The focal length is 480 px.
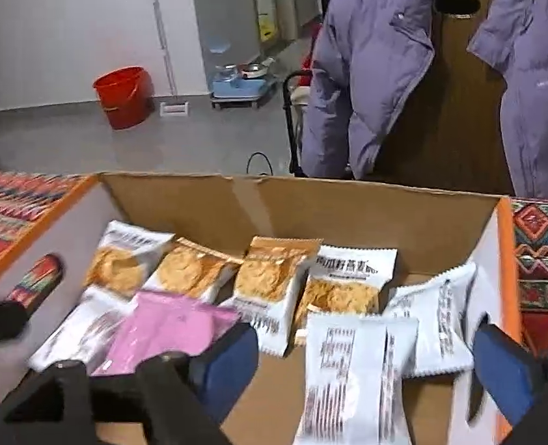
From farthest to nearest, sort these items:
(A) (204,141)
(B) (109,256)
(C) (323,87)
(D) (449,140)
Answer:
(A) (204,141), (C) (323,87), (D) (449,140), (B) (109,256)

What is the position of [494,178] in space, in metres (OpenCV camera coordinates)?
(0.457, -0.093, 0.934)

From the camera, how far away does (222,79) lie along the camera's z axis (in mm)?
2724

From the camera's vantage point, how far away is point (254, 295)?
316mm

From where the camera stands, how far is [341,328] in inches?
10.55

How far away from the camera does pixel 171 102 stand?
110.36 inches

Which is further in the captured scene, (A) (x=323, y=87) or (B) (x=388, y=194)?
(A) (x=323, y=87)

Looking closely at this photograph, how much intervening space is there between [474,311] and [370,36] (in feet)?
2.59

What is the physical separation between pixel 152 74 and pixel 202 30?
1.397ft

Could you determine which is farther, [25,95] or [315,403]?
[25,95]

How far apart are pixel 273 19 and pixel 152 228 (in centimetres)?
355.1

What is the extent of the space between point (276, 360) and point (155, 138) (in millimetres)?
2404

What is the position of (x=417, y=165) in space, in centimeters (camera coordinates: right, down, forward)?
(31.1, -12.5, 102.0)

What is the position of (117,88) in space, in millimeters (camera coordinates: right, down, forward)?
(-945, -772, 2683)

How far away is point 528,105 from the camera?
2.591ft

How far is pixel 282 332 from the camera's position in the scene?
294 mm

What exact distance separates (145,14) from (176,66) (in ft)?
1.20

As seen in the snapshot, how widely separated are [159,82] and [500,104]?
2332mm

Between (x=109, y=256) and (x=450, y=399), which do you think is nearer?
(x=450, y=399)

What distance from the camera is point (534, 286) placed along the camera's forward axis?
0.30 m

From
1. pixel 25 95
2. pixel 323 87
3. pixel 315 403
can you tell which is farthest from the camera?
pixel 25 95

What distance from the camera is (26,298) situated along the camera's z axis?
1.047 feet

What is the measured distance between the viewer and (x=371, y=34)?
0.91 metres
